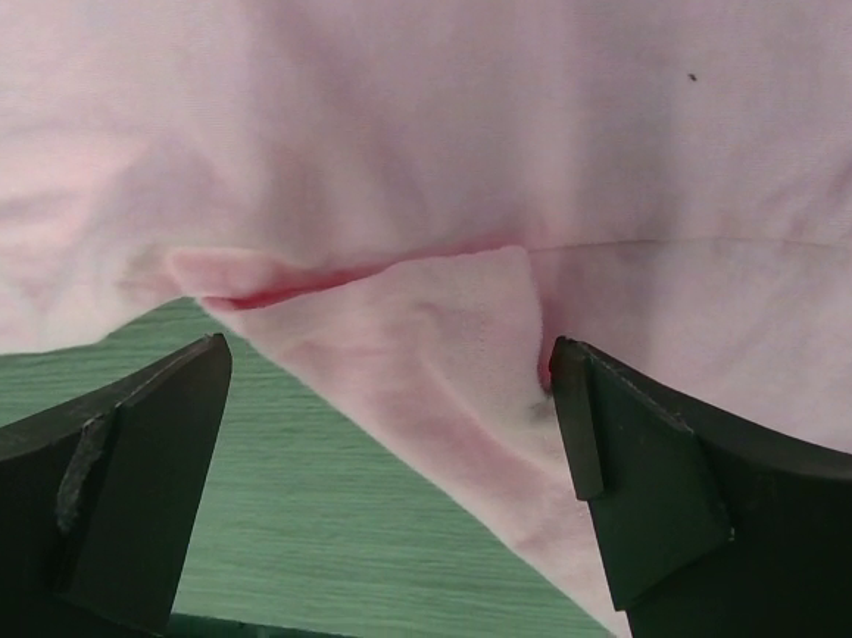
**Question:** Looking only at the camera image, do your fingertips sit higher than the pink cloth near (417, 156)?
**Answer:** no

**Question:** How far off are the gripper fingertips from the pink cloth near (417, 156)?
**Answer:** 5.5 centimetres

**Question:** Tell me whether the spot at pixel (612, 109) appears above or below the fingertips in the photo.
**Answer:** above

